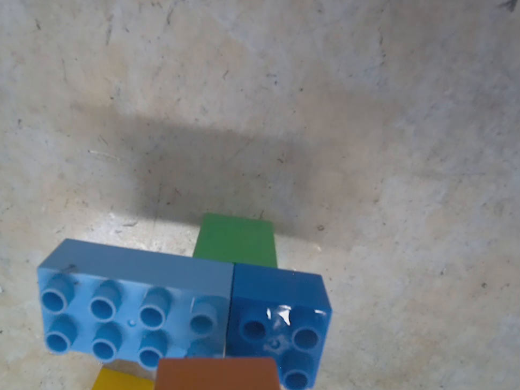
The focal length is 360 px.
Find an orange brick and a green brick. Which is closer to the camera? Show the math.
Orange brick: pixel (216, 383), depth ≈ 8.8 cm
Green brick: pixel (236, 241), depth ≈ 15.2 cm
Comparison: 8.8 < 15.2
Closer to the camera: orange brick
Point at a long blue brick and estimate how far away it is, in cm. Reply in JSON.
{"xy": [130, 305], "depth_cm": 12.1}
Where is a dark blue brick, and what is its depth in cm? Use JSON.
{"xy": [279, 327], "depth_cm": 12.0}
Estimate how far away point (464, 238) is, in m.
0.164
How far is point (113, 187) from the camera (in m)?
0.171
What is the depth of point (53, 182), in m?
0.173
